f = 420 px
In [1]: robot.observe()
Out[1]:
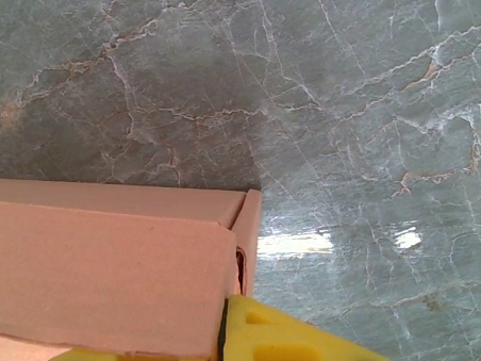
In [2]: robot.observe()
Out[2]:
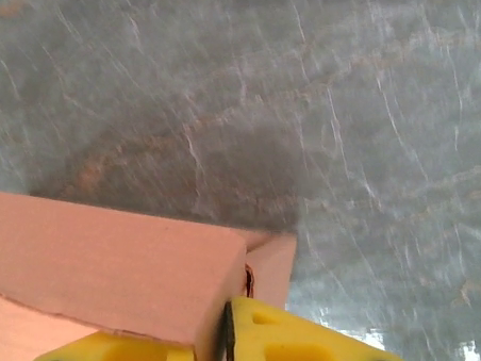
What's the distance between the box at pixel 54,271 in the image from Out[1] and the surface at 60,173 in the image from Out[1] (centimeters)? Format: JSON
{"value_cm": 14.0}

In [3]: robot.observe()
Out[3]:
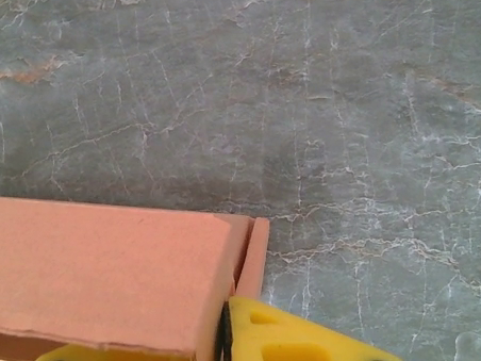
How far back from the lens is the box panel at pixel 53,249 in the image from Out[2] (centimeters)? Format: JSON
{"value_cm": 9.5}

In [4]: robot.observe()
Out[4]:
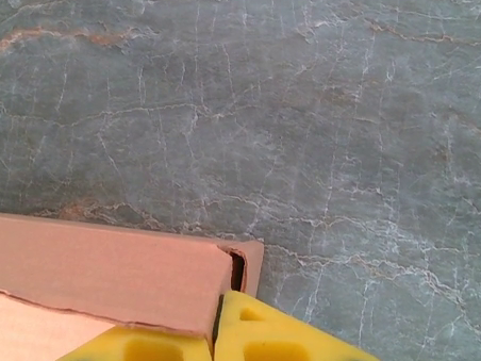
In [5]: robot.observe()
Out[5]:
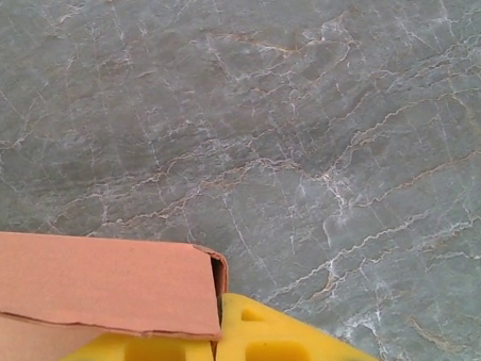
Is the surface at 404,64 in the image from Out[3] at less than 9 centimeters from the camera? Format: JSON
{"value": false}

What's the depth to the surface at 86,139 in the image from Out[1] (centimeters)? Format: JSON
{"value_cm": 20.0}

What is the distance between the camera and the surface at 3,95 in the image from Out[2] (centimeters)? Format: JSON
{"value_cm": 22.3}

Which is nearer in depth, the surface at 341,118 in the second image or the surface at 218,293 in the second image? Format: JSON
{"value": "surface at 218,293 in the second image"}

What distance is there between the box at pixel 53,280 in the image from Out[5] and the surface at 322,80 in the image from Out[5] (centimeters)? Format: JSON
{"value_cm": 18.6}

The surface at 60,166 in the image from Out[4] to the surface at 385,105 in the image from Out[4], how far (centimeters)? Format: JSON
{"value_cm": 17.5}

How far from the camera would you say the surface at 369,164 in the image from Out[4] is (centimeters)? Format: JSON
{"value_cm": 20.8}

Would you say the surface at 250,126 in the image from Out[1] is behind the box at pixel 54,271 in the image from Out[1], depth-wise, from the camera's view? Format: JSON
{"value": true}

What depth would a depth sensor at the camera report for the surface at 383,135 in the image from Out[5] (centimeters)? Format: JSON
{"value_cm": 22.7}

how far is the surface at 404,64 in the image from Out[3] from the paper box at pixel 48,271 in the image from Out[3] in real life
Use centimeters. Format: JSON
{"value_cm": 17.5}

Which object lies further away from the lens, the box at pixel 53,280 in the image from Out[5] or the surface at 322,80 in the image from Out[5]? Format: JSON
{"value": "surface at 322,80 in the image from Out[5]"}

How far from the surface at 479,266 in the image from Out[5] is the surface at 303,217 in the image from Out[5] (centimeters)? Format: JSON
{"value_cm": 9.3}

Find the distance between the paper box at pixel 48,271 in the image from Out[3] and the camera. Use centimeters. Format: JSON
{"value_cm": 7.2}

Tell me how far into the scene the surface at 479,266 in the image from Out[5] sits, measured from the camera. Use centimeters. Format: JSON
{"value_cm": 21.9}

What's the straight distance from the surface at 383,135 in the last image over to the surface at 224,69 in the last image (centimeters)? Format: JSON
{"value_cm": 9.2}

